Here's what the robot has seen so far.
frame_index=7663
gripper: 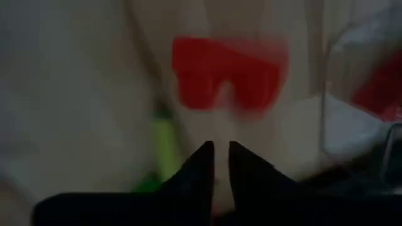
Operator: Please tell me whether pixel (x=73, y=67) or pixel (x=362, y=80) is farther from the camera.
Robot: Pixel (x=362, y=80).
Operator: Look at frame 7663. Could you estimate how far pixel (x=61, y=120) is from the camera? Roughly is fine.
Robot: About 15cm.
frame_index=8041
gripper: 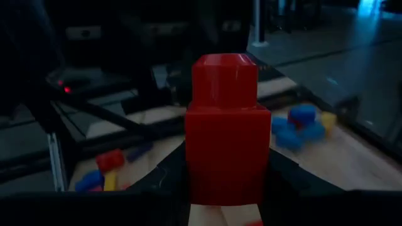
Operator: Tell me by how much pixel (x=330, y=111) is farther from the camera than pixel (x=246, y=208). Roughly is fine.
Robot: About 20cm.
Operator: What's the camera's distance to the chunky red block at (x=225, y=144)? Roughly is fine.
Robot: About 8cm.
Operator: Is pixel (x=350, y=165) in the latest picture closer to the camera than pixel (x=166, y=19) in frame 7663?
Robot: No.
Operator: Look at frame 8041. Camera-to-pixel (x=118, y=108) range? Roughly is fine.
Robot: About 79cm.
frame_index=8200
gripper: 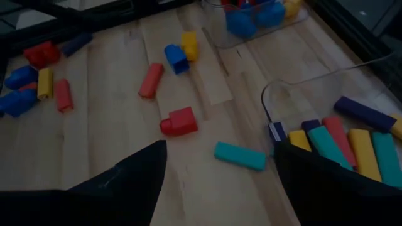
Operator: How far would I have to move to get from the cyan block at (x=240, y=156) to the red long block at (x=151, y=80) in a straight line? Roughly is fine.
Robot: About 22cm.
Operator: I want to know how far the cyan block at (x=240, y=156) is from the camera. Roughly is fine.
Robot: About 31cm.
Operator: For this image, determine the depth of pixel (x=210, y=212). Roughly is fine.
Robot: About 29cm.
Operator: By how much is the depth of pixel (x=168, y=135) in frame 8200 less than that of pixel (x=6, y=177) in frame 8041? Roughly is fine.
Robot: 19cm.
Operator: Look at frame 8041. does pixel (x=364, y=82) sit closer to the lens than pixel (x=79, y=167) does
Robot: No.
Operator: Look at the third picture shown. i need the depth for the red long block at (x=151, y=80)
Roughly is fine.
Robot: About 39cm.
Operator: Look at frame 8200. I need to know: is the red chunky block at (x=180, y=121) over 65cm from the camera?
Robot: No.
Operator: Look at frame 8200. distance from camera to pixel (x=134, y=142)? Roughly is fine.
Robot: About 35cm.
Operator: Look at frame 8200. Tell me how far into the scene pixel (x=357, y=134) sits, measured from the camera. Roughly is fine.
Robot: About 29cm.
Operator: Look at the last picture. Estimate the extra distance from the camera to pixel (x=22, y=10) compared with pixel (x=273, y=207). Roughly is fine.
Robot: About 31cm.
